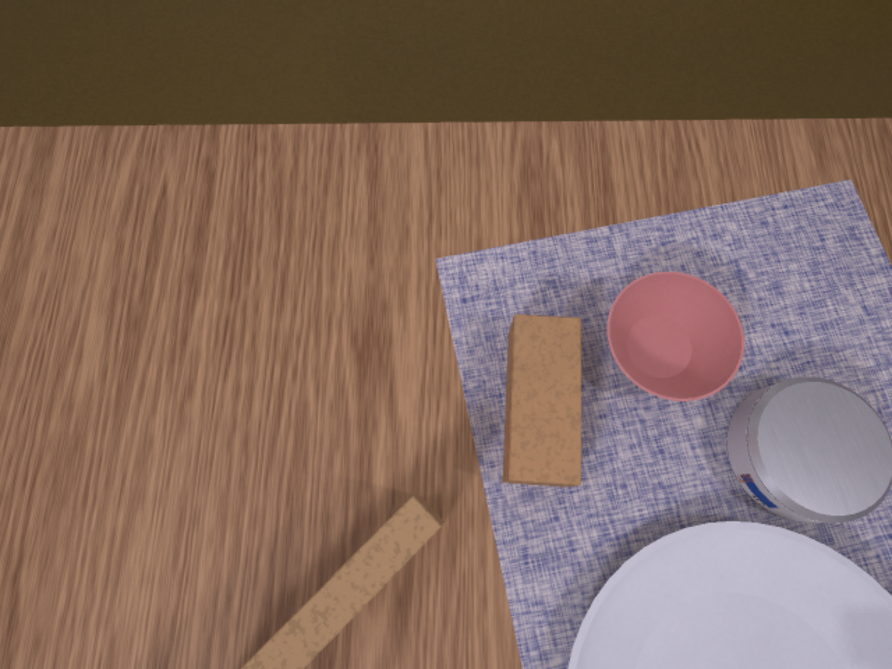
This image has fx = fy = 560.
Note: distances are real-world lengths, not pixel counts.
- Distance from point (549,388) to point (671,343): 10.3 cm
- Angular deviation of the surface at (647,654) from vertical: 89°
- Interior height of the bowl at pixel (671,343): 2.9 cm
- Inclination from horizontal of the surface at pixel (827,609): 22°
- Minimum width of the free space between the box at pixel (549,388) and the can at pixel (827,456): 10.1 cm
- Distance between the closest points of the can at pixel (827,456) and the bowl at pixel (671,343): 2.1 cm
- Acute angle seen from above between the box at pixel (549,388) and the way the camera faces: 7°
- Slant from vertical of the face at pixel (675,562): 64°
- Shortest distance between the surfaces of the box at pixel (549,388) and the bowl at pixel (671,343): 1.7 cm
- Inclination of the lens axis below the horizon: 73°
